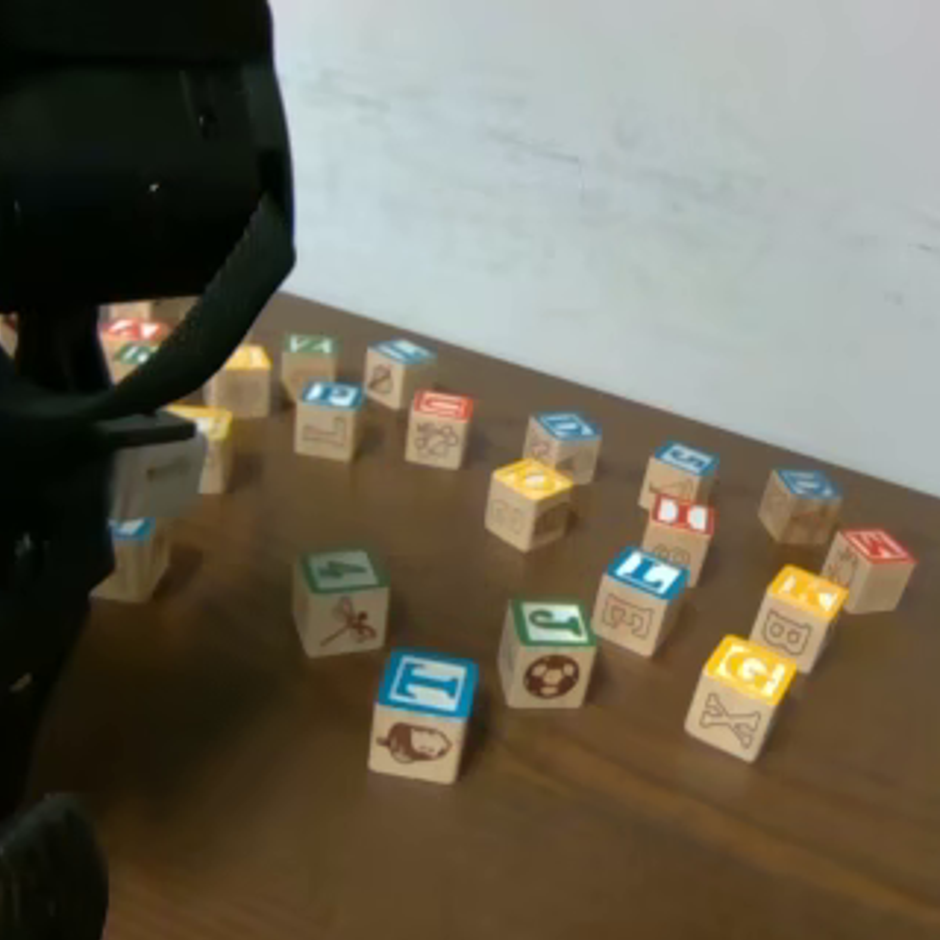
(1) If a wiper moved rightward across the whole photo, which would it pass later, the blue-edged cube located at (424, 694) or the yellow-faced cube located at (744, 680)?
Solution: The yellow-faced cube
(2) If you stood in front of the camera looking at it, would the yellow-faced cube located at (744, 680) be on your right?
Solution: No
